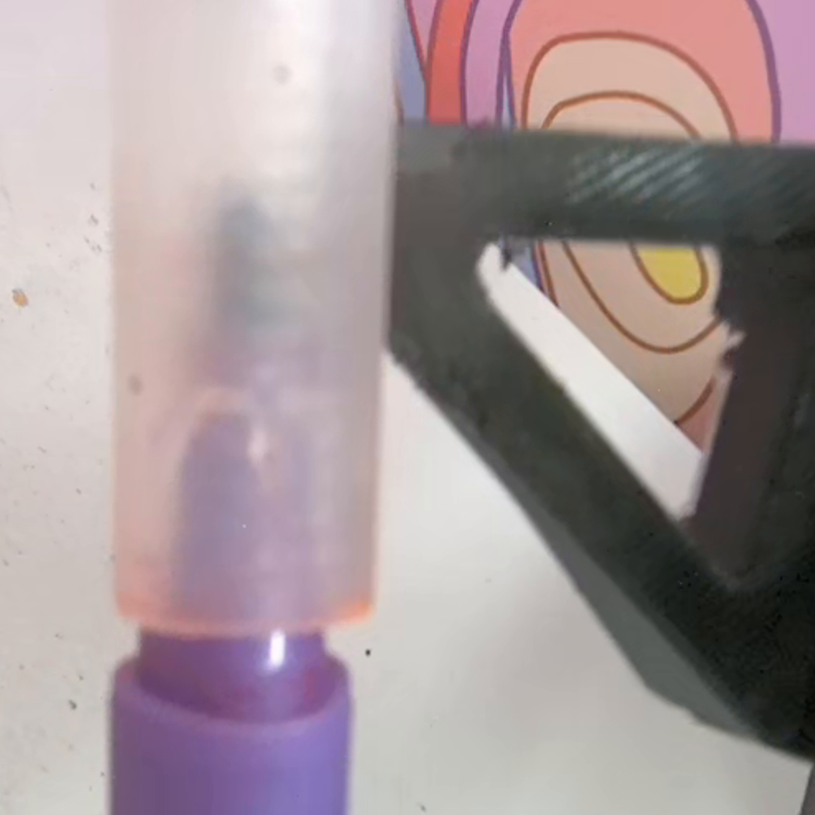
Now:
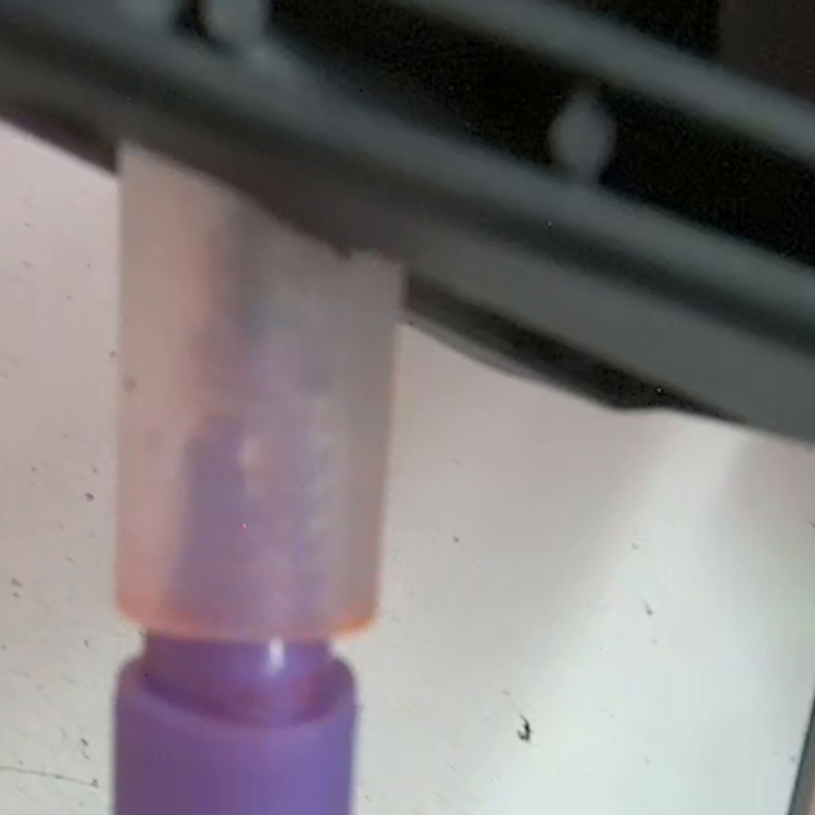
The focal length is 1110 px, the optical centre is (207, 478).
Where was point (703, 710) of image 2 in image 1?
out of view
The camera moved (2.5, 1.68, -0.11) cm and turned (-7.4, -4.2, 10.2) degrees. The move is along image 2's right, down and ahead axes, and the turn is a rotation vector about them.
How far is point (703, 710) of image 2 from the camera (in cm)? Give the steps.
Same point in image 1: out of view, so can't triangulate
Depth ≈ 33.2 cm
